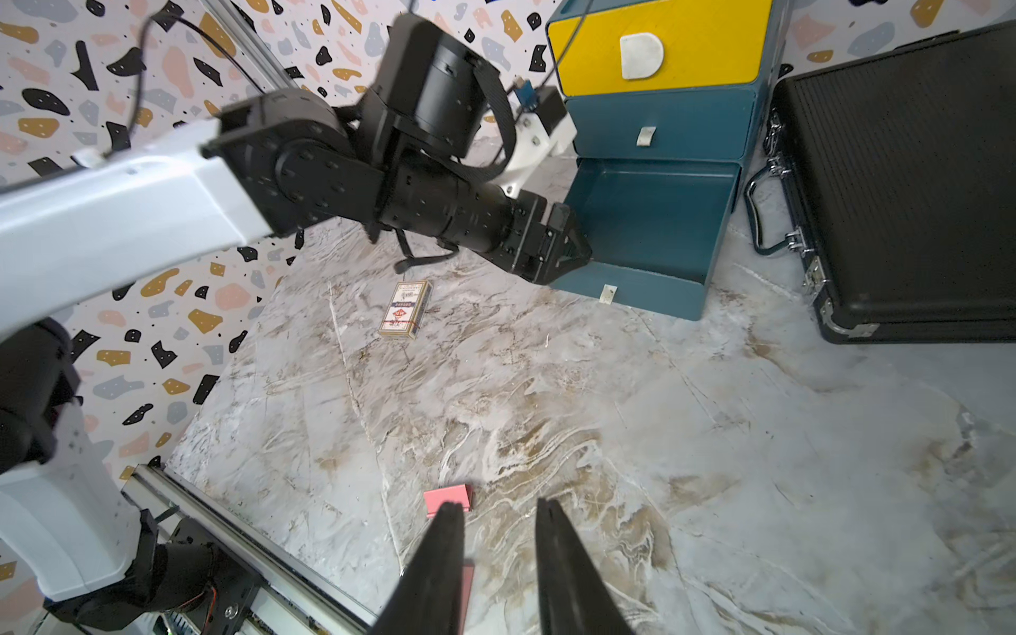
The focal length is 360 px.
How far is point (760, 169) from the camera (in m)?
0.428
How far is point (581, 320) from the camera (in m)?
0.427
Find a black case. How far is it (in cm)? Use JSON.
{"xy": [890, 139], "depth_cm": 32.2}
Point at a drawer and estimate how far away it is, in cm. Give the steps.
Position in the image: (710, 34)
Edge pixels: (571, 48), (763, 48)
Span in pixels = 763 - 571 = 192 px
Actual span ≈ 16.0 cm
Depth = focal length · actual span / span in pixels = 360 · 16.0 / 192 = 30.0 cm
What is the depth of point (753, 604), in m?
0.261
